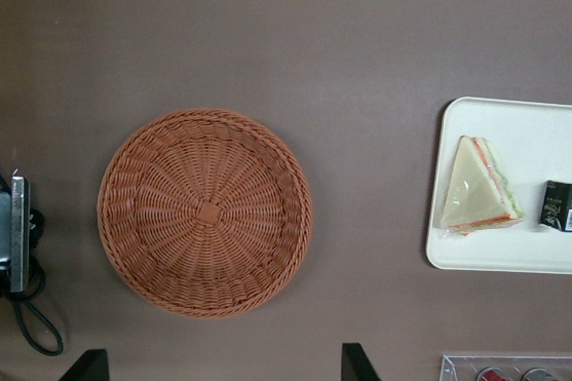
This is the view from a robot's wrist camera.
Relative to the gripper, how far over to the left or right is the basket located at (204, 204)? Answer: left: 9.9 cm
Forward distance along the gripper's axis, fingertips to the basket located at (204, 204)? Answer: 43.1 cm
